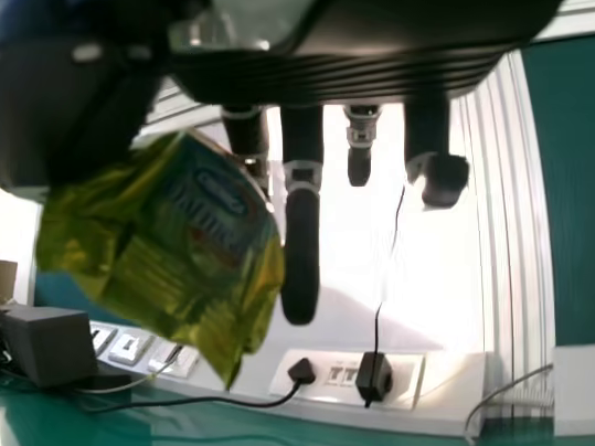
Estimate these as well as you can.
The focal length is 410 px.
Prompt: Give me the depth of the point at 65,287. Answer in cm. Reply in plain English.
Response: Looks like 120.2 cm.

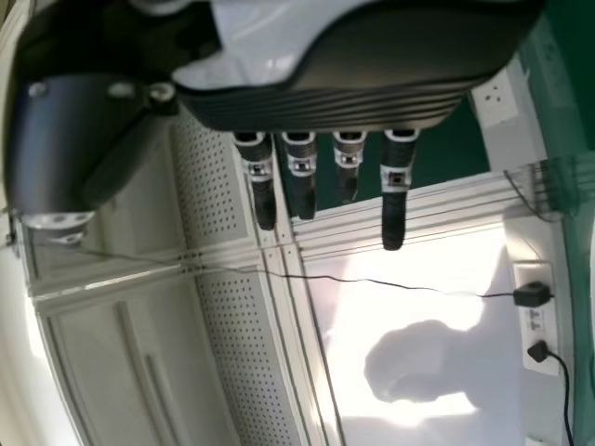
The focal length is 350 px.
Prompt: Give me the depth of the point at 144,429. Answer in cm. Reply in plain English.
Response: Looks like 73.2 cm.

